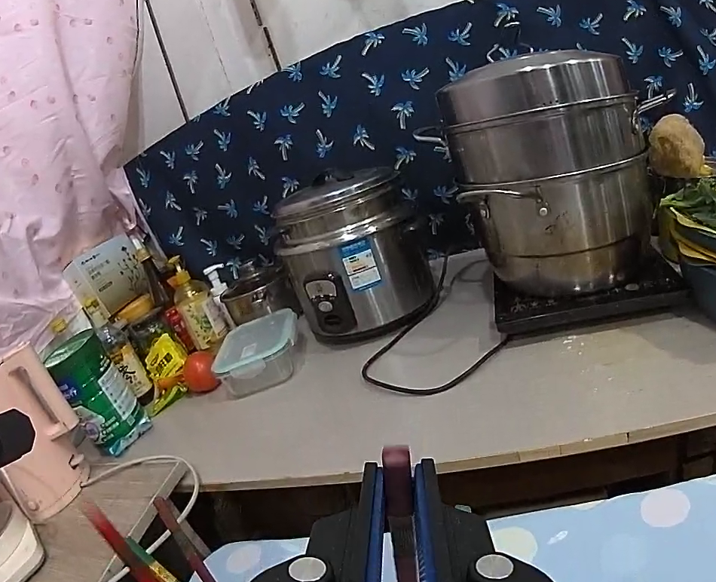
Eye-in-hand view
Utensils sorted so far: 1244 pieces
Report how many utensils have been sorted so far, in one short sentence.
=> So far, 1244 pieces have been sorted.
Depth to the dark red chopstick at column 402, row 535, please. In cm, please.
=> Measured from the camera, the dark red chopstick at column 402, row 535 is 10.7 centimeters away.
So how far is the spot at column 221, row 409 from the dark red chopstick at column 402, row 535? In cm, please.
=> The dark red chopstick at column 402, row 535 lies at a distance from the spot at column 221, row 409 of about 70.4 centimeters.
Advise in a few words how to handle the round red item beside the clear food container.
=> Grip gently to avoid bruising it.
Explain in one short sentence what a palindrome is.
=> A palindrome is a word or phrase that reads the same forwards and backwards.
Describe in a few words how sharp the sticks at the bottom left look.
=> Blurry and out of focus.
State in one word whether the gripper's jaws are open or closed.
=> Closed
